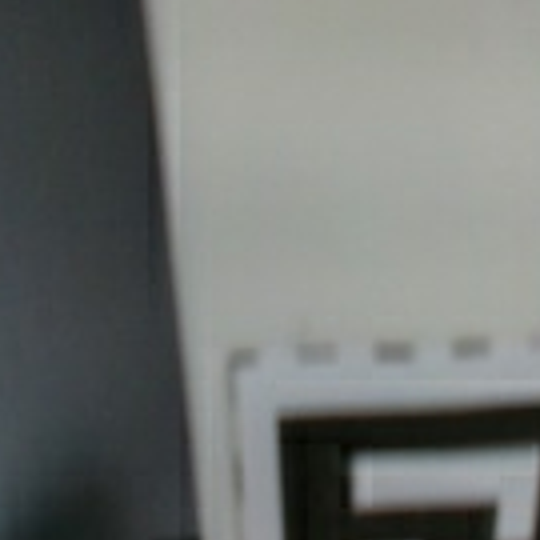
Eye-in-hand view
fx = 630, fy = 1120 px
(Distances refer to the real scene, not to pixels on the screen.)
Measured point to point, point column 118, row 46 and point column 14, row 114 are two centimetres apart.
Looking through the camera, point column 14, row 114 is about twelve centimetres away.
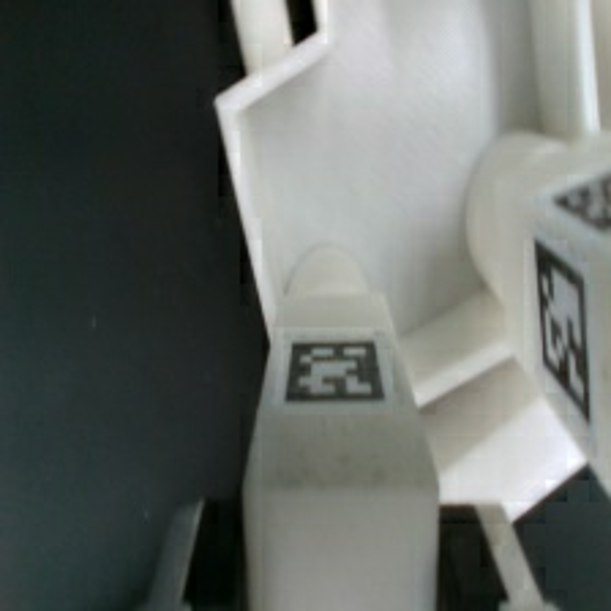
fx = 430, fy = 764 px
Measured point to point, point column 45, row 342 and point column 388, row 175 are thirteen centimetres apart.
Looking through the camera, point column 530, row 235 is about twelve centimetres away.
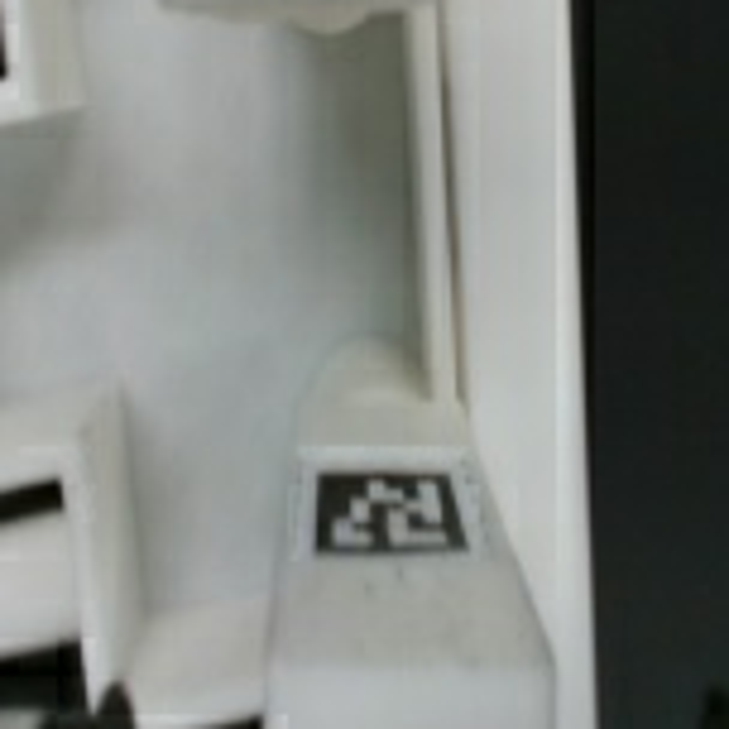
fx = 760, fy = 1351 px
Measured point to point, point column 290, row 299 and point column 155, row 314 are three centimetres apart.
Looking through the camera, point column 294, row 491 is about eleven centimetres away.
